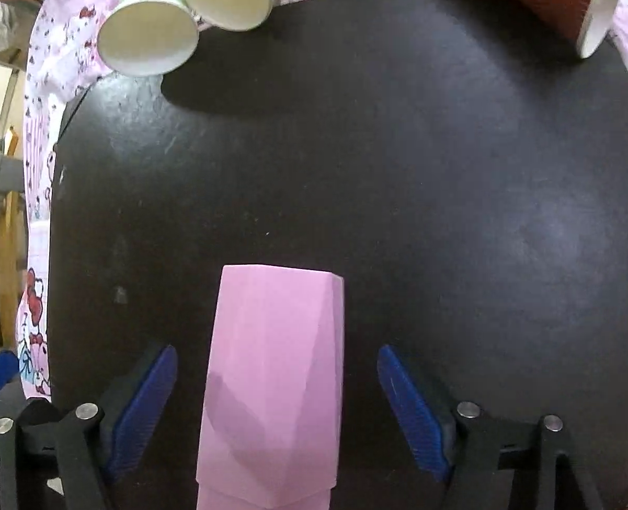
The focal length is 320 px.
depth to the point at [261, 294]	12 centimetres.
distance from camera to the dark mat at [395, 175]	15 centimetres.
sensor-to-pink faceted cup at [272, 395] distance	11 centimetres.
the point at [281, 105] depth value	17 centimetres.
farther item, the point at [80, 184] vs the point at [351, 200]	The point at [80, 184].
depth of the point at [312, 59]	17 centimetres.
